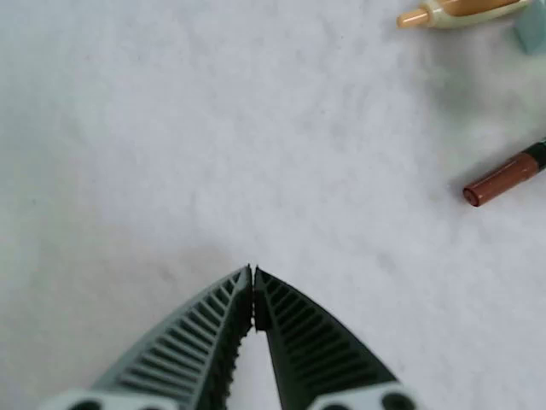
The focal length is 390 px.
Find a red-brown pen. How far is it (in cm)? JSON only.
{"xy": [503, 175], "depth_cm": 19.1}
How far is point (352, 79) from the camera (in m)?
0.211
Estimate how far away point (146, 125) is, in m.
0.213
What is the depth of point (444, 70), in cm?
21.0
